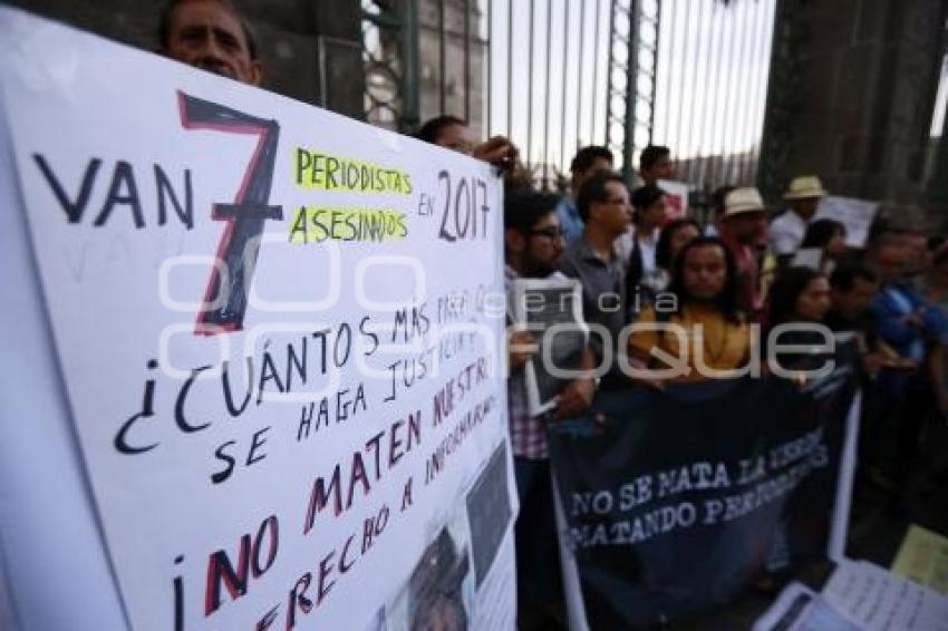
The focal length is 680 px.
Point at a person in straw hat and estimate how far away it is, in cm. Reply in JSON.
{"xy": [745, 242], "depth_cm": 323.7}
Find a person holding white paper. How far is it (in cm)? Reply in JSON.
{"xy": [795, 214], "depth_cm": 423.8}
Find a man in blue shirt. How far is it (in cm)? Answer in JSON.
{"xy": [578, 177], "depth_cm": 344.0}
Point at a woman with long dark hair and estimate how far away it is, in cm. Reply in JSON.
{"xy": [696, 317], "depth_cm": 229.3}
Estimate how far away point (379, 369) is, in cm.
118.9
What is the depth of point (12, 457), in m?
0.883
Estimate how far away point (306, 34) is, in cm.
278.6
